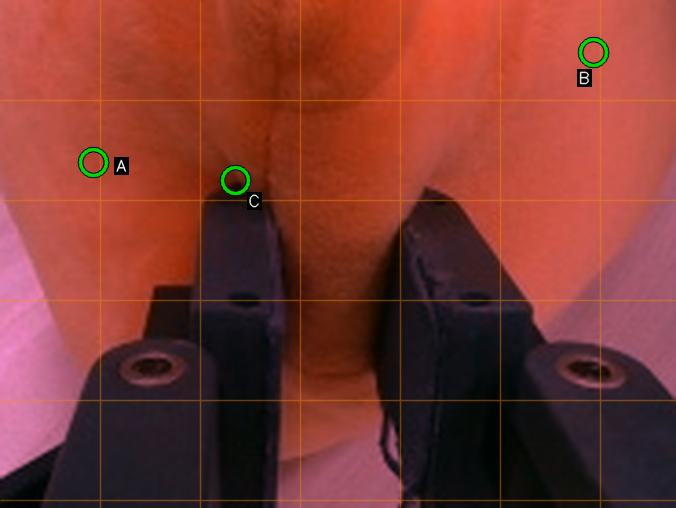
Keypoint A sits 9.7 cm from the camera.
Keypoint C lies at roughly 9.7 cm from the camera.
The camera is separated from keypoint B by 10.1 cm.
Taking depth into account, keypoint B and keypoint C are 4.8 cm apart.
